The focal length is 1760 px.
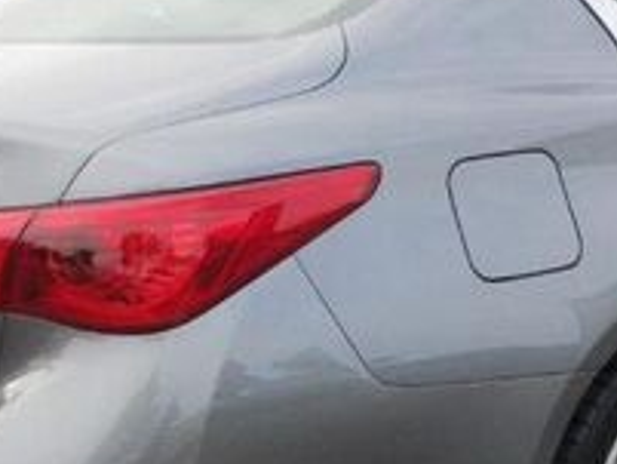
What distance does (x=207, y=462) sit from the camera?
2.36 m

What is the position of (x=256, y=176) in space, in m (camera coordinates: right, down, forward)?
(-0.07, -0.08, 2.45)

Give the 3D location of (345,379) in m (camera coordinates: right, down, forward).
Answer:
(0.05, 0.20, 2.42)

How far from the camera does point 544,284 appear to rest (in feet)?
8.52

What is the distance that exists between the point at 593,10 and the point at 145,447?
113 centimetres

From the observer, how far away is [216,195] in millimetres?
2417

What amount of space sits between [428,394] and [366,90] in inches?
18.7

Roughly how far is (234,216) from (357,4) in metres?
0.61

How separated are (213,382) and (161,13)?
1006 millimetres

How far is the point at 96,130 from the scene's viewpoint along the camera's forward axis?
2.52 metres

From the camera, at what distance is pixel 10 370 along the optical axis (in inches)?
96.9

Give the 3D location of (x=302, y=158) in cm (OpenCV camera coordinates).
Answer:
(-1, -10, 248)

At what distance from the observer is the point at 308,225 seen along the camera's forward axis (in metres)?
2.44

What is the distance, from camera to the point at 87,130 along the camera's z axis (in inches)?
99.1

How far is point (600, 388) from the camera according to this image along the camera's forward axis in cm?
269

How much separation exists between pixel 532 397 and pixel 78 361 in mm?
658

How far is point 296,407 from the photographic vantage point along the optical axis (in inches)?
94.1
